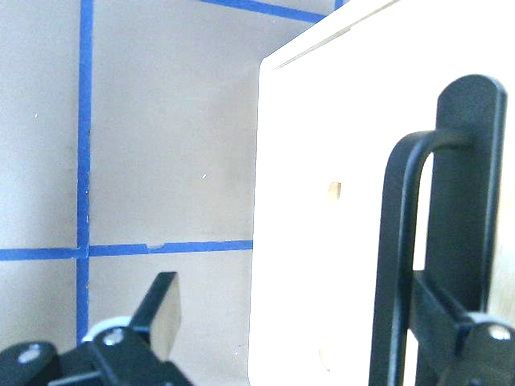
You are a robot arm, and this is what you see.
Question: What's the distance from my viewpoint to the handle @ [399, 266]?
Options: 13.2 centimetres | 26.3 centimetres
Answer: 13.2 centimetres

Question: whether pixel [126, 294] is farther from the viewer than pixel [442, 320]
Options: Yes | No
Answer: Yes

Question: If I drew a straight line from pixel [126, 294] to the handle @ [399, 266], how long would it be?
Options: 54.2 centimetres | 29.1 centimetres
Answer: 29.1 centimetres

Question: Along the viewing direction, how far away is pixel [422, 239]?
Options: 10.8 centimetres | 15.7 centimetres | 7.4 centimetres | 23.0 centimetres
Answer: 15.7 centimetres

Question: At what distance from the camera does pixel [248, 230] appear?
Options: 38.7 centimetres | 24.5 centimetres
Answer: 38.7 centimetres

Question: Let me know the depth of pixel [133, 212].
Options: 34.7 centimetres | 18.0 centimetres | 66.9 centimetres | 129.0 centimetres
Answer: 34.7 centimetres

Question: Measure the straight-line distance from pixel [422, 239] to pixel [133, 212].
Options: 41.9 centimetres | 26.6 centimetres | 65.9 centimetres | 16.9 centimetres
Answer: 26.6 centimetres

